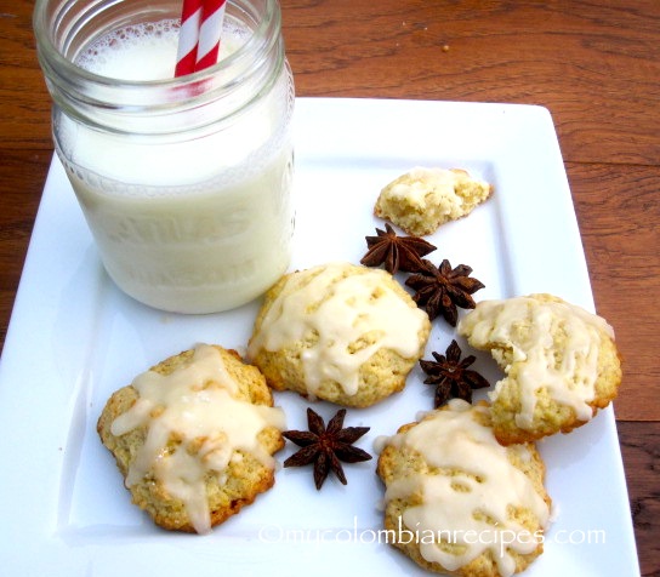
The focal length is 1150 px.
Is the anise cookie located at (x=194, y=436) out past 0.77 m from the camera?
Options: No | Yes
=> No
